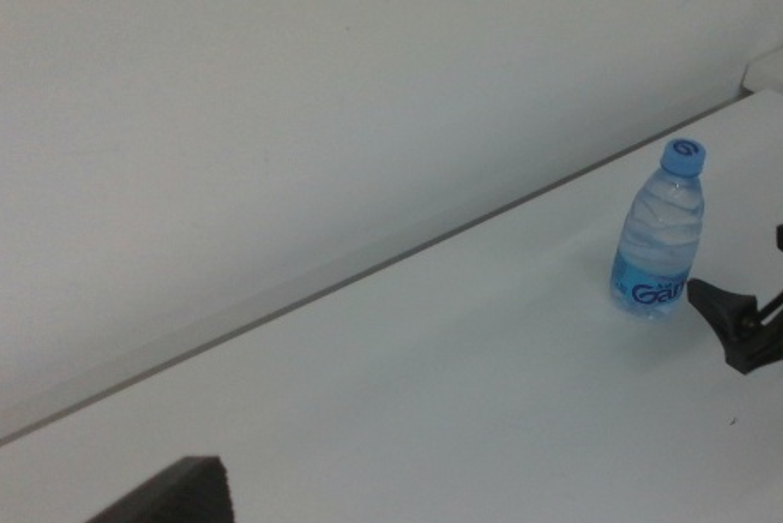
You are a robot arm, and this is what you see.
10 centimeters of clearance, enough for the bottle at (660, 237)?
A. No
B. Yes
B
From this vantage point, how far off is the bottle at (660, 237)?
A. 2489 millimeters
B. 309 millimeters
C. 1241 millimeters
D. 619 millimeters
D
